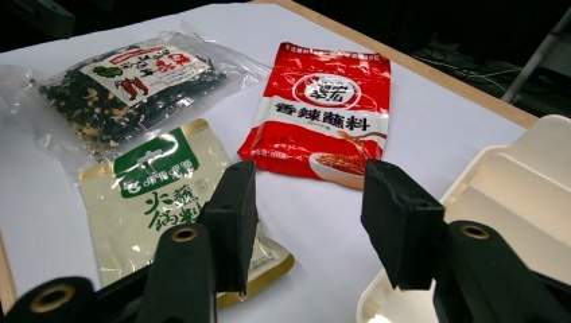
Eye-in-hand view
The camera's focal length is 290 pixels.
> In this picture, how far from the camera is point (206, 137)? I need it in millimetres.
It's 299 mm away.
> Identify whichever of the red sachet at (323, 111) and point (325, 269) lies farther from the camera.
That would be the red sachet at (323, 111).
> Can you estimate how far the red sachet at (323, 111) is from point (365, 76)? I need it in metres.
approx 0.09 m
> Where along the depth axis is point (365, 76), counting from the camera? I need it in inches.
15 in.
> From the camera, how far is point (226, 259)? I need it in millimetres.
Point (226, 259) sits about 72 mm away.
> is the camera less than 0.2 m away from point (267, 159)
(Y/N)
N
